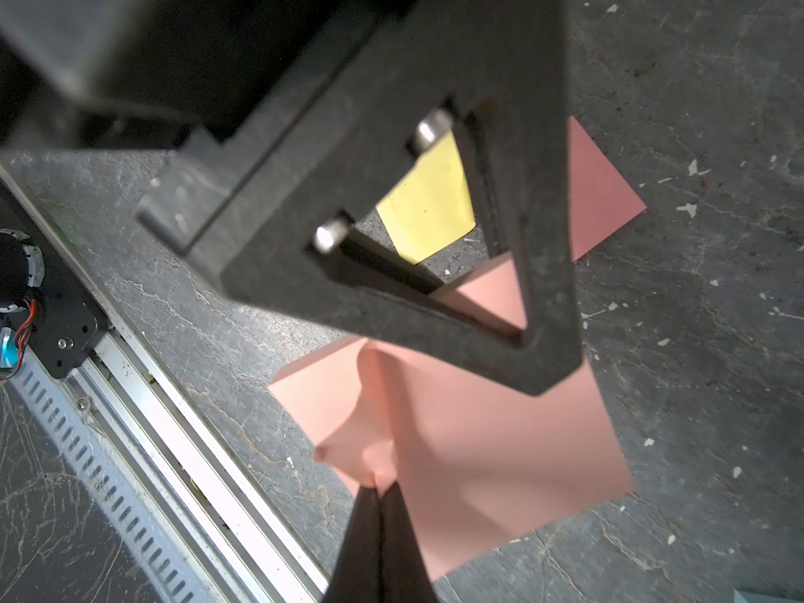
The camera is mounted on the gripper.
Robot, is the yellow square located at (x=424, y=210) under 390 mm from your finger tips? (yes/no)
Yes.
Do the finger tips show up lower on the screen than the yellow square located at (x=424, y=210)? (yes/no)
Yes.
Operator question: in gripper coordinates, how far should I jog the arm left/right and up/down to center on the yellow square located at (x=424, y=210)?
Right by 27 mm, then up by 34 mm.
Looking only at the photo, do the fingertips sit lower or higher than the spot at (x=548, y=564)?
Higher.
